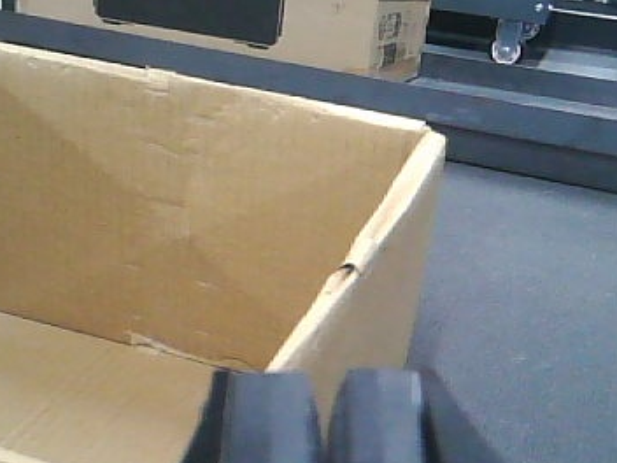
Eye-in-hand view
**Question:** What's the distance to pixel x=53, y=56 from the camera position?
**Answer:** Maybe 529 mm.

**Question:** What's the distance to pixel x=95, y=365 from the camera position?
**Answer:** Maybe 568 mm.

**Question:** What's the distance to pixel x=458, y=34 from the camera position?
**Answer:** Maybe 1764 mm.

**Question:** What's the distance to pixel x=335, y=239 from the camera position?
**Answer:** Maybe 517 mm.

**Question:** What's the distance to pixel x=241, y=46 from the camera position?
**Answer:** Maybe 1068 mm.

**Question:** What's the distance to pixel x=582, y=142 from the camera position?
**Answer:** Maybe 928 mm.

